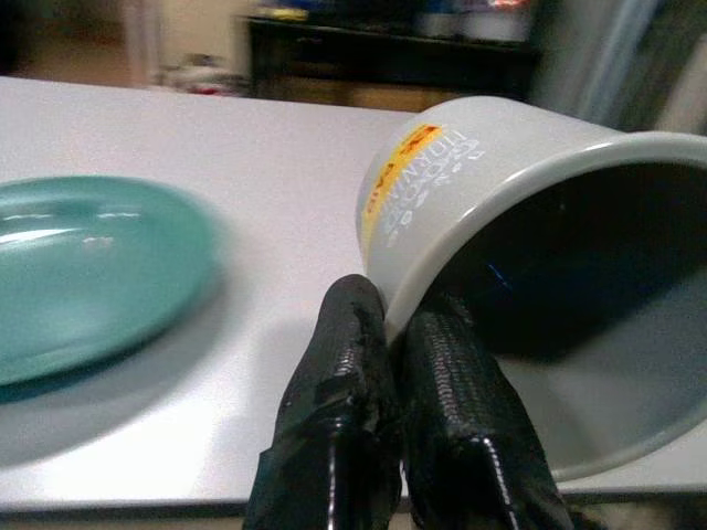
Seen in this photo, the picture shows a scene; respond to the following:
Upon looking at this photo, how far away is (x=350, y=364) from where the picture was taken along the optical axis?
0.063 meters

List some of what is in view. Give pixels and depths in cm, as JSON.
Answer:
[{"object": "white mug", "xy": [464, 177], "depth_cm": 8.5}]

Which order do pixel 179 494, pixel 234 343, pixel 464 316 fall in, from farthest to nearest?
pixel 234 343
pixel 179 494
pixel 464 316

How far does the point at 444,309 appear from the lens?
7.8cm

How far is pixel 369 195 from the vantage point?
0.393 feet

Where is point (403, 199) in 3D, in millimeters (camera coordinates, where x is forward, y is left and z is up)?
(100, -11, 14)

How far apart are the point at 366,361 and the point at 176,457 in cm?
17.3

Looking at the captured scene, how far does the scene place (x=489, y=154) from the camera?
86 millimetres

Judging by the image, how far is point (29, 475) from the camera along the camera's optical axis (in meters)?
0.185

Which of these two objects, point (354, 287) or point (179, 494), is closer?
point (354, 287)

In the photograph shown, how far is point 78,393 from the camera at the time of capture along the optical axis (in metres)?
0.216

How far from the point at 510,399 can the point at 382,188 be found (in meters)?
0.065

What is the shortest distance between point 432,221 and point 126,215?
0.306m

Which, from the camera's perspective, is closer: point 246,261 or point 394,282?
point 394,282

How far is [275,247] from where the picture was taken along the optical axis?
13.39 inches

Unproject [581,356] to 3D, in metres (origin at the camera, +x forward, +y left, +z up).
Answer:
(0.121, -0.062, -0.026)

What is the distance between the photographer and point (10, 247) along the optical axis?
291 millimetres

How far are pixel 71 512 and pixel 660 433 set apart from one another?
0.207 meters
